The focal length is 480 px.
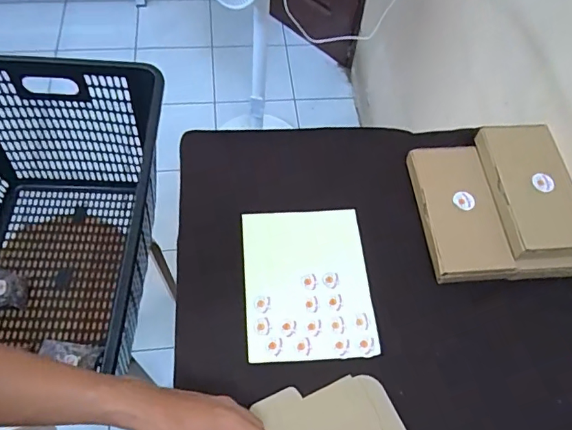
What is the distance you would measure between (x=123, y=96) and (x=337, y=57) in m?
1.180

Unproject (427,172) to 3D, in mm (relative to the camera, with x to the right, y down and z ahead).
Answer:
(206, -62, 697)

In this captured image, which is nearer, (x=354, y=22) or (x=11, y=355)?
(x=11, y=355)

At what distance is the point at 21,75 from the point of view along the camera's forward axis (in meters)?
0.850

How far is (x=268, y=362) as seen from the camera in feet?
1.907

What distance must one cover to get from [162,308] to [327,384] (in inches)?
38.95

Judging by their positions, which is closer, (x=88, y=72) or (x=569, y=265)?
(x=569, y=265)

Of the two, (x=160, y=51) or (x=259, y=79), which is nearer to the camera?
(x=259, y=79)

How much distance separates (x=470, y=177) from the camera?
694 millimetres

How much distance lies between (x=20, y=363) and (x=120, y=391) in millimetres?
85

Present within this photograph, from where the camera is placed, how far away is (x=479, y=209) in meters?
0.674

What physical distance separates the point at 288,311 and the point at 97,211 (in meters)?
0.602

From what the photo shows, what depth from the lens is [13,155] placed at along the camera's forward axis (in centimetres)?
98.7

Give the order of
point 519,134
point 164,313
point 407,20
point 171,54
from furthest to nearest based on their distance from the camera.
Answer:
point 171,54 > point 164,313 > point 407,20 > point 519,134

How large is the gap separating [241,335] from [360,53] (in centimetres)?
121.9

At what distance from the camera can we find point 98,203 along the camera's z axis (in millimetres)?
1035

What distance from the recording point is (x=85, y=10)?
2.124 metres

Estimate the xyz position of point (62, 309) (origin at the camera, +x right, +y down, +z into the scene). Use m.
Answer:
(-0.432, 0.183, 0.923)

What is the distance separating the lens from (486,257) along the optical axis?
63.6 cm

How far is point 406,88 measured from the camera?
1.542m

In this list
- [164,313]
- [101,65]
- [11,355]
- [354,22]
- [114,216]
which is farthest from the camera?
[354,22]

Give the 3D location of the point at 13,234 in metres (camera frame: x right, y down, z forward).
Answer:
(-0.563, 0.039, 0.985)

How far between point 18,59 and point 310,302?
2.151 ft
